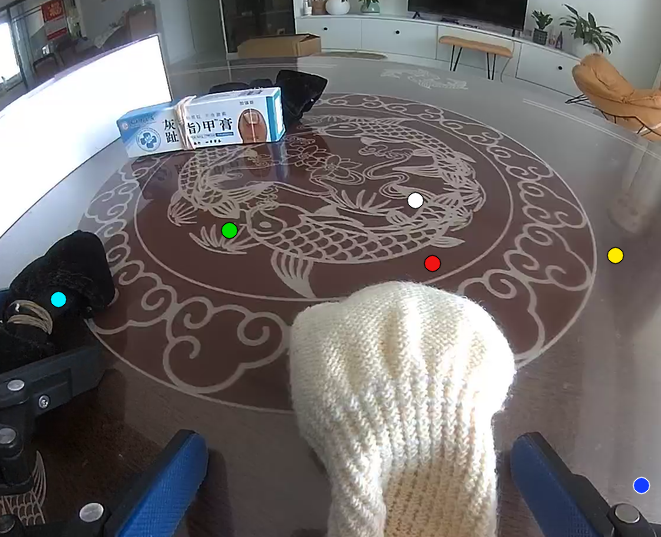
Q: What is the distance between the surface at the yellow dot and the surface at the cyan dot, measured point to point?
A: 31 cm.
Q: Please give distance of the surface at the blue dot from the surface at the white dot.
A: 19 cm.
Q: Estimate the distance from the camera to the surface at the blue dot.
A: 8 cm.
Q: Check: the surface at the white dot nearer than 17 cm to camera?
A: No.
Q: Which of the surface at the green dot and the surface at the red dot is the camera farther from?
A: The surface at the green dot.
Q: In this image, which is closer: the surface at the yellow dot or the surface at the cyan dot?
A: The surface at the cyan dot.
